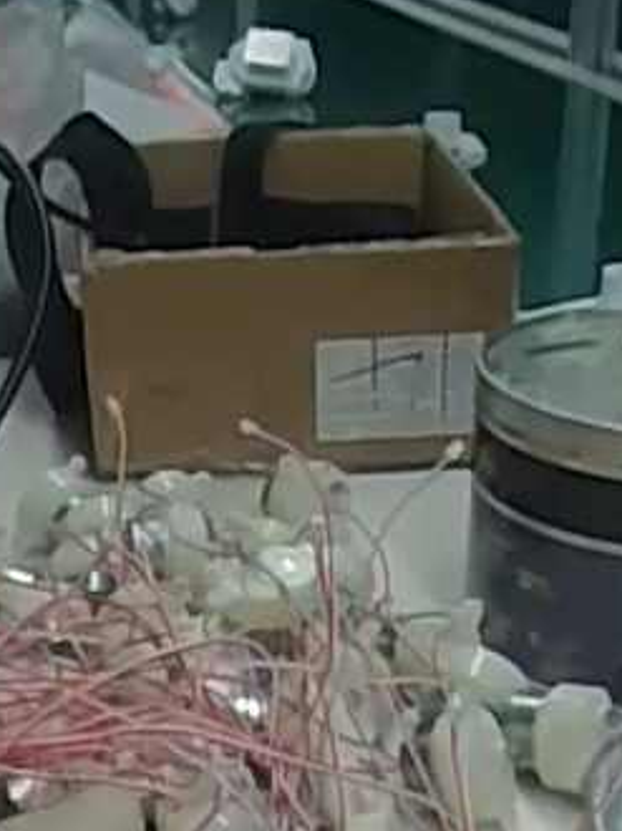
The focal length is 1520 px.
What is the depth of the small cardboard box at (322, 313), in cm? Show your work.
Edges: (74, 297), (516, 297)
Actual span ≈ 21.5 cm
Span in pixels = 516 - 74 = 442 px
Distance = focal length × actual span / span in pixels = 1520 × 21.5 / 442 = 73.9 cm
